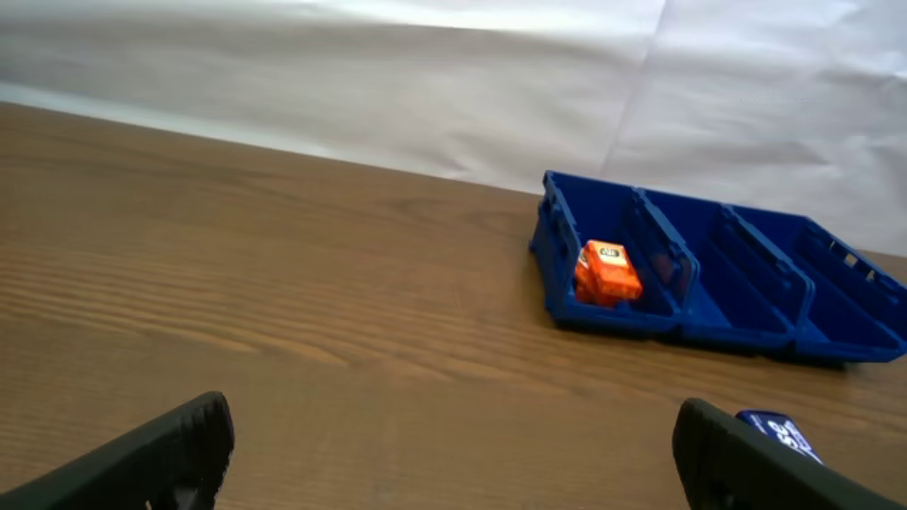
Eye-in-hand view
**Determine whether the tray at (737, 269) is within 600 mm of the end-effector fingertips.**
Yep

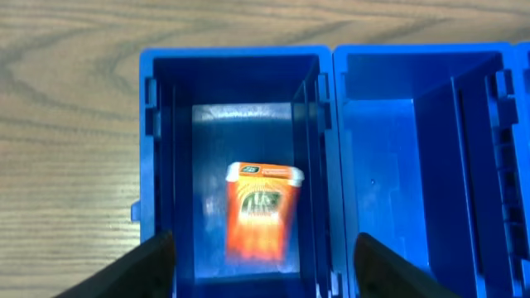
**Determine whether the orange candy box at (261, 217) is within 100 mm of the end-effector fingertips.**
Yep

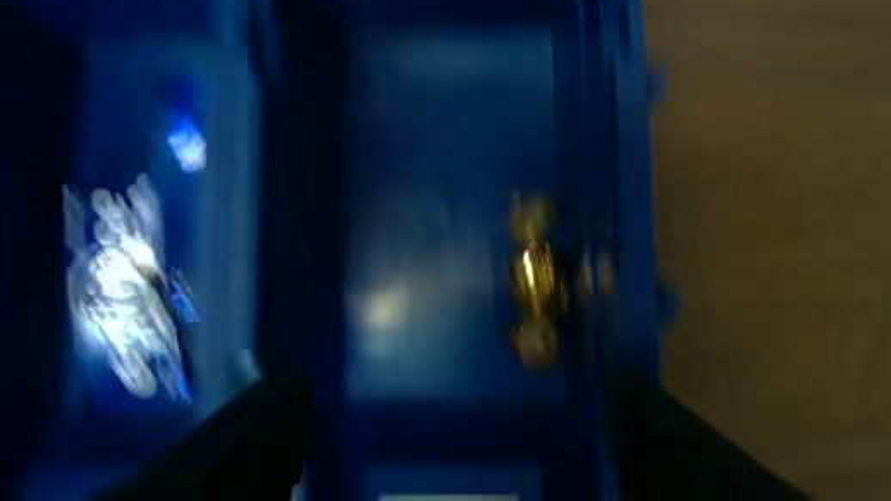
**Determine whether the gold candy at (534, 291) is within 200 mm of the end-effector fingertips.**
Yep

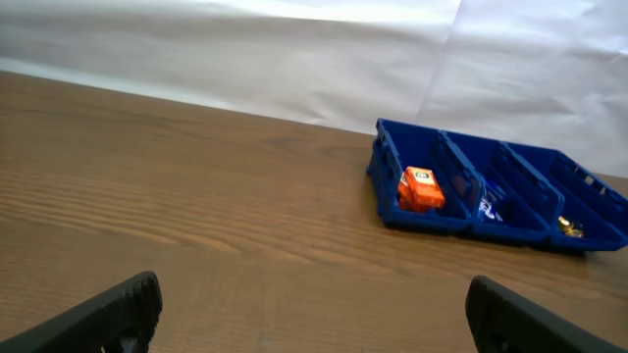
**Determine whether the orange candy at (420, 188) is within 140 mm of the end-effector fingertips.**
Nope

